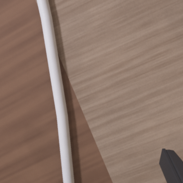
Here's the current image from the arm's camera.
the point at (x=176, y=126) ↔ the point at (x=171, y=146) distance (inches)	0.5
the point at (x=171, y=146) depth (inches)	5.8
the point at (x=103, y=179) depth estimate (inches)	6.0
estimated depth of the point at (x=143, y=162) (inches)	5.9
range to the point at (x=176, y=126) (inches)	5.8
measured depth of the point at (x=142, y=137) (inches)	5.9
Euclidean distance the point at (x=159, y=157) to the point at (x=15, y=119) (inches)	3.6
